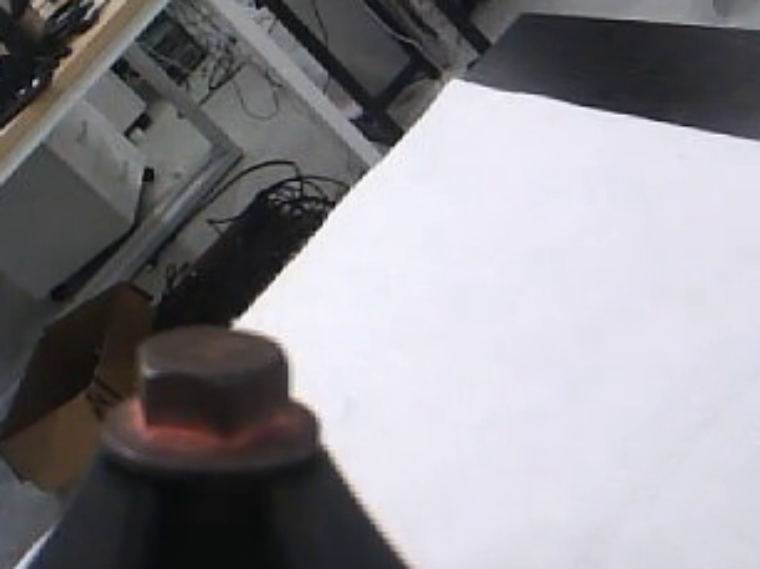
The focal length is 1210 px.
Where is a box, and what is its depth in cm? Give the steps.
Location: (78, 376)
Edges: (29, 480), (125, 287)
Size in pixels = sqrt((125 - 29)^2 + (480 - 287)^2) = 216 px
Physical size ≈ 42.1 cm
Depth = focal length * physical size / size in pixels = 1210 * 42.1 / 216 = 235.8 cm
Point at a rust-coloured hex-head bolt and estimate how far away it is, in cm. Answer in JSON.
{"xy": [217, 408], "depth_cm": 10.4}
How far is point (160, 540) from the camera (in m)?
0.102
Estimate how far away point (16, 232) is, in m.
3.405
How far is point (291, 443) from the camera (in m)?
0.106
